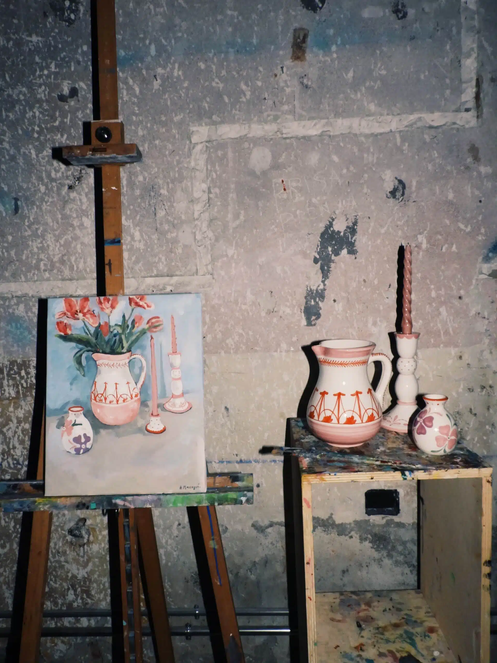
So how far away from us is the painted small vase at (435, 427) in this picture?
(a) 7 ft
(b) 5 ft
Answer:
b
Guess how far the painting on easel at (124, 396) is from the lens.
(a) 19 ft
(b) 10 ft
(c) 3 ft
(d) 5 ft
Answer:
d
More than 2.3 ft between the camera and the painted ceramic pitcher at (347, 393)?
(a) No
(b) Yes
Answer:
b
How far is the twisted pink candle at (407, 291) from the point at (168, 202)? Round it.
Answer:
2 ft.
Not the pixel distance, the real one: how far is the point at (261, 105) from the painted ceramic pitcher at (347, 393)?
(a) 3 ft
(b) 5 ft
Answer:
a
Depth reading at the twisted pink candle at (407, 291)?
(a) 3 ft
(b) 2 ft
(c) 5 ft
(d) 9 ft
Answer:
c
